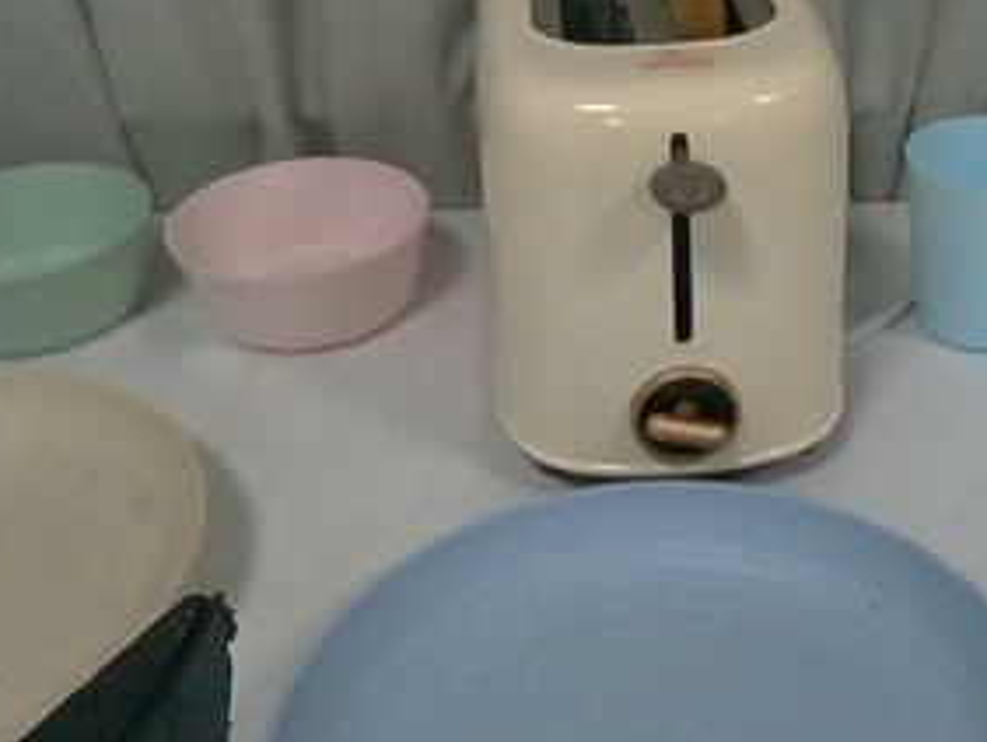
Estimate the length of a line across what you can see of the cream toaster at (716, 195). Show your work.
Physical size ≈ 12.4 cm
Endpoints: (484, 195), (845, 195)
Apparent size = 845 - 484 = 361 px
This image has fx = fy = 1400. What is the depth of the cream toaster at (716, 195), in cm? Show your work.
Distance from the camera = focal length · physical size / apparent size = 1400 · 12.4 / 361 = 48.1 cm
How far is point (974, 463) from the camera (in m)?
0.533
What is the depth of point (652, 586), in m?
0.463
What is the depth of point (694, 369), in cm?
48.7
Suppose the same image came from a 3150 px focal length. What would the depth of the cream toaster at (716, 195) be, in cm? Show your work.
Distance from the camera = focal length · physical size / apparent size = 3150 · 12.4 / 361 = 108.2 cm
